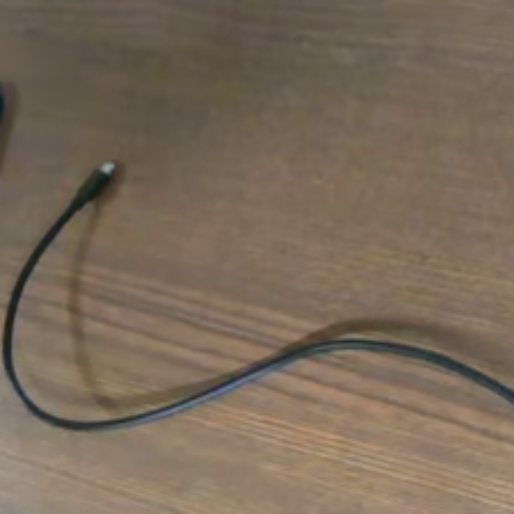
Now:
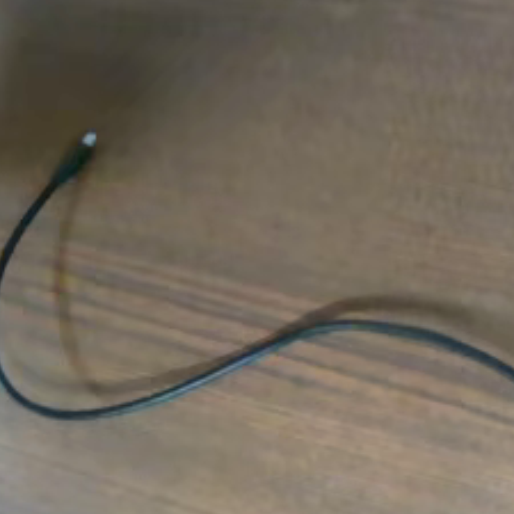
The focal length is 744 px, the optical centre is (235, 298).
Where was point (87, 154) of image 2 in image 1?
[105, 181]
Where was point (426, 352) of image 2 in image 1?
[420, 371]
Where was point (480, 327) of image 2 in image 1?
[472, 348]
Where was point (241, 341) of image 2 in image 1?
[246, 359]
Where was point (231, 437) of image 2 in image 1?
[236, 449]
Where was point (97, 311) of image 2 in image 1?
[109, 329]
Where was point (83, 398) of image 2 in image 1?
[94, 411]
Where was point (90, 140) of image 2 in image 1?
[108, 169]
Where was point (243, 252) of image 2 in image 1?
[250, 275]
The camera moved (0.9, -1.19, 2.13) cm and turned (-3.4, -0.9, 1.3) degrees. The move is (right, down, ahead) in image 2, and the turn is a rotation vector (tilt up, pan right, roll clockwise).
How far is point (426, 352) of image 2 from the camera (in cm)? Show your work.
Match in image 1: (420, 371)
Lens distortion: small
Without the rotation = (420, 371) rotated by (3.4, 0.9, -1.3) degrees = (433, 322)
Shift in y = 322 − 352 = -30 px
Pixels from centre = 322 − 298 = 24 px
Depth = (focal length × move down − pixels from centre × move ahead) ÷ shift = (744 × (-1.19) − 24 × 2.13) ÷ (-30) = (-885.36 − 51.12) ÷ (-30) = -936.48 ÷ (-30) = 31.2 cm
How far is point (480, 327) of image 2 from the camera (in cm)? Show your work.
Match in image 1: (472, 348)
Lens distortion: small
Without the rotation = (472, 348) rotated by (3.4, 0.9, -1.3) degrees = (485, 298)
Shift in y = 298 − 327 = -29 px
Pixels from centre = 298 − 298 = 0 px
Depth = (focal length × move down − pixels from centre × move ahead) ÷ shift = (744 × (-1.19) − 0 × 2.13) ÷ (-29) = (-885.36 − 0) ÷ (-29) = -885.36 ÷ (-29) = 30.5 cm
